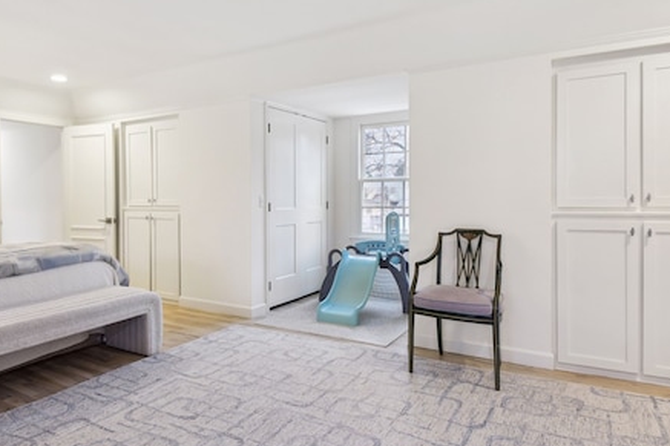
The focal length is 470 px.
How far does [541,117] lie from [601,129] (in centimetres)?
33

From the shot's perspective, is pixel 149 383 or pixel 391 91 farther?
pixel 391 91

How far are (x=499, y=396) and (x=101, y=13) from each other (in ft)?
10.9

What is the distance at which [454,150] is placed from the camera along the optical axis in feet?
11.0

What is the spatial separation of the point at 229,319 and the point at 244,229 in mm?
810

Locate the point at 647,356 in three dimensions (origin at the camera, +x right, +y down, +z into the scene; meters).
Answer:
(1.77, 0.75, 3.04)

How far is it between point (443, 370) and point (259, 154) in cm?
231

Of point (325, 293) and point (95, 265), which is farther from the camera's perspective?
point (325, 293)

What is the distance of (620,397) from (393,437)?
1.38m

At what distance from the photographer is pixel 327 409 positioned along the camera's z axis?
2.53 metres

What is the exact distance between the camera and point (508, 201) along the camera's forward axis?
10.7 ft

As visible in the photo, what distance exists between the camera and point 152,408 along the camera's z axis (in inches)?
96.6

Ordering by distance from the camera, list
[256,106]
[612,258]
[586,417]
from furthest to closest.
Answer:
[256,106]
[612,258]
[586,417]

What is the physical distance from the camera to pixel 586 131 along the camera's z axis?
3050 mm

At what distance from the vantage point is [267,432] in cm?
227

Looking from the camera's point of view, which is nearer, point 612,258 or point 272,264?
point 612,258

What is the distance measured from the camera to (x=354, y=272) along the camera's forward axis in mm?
4467

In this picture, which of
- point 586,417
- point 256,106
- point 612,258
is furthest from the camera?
point 256,106

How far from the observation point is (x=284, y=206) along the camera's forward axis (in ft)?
15.3

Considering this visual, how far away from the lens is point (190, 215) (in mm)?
4449

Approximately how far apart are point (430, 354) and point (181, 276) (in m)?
2.47

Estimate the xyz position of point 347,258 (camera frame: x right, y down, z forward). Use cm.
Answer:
(9, 32, 455)

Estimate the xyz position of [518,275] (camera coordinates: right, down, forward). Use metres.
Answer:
(1.16, 0.32, 3.26)
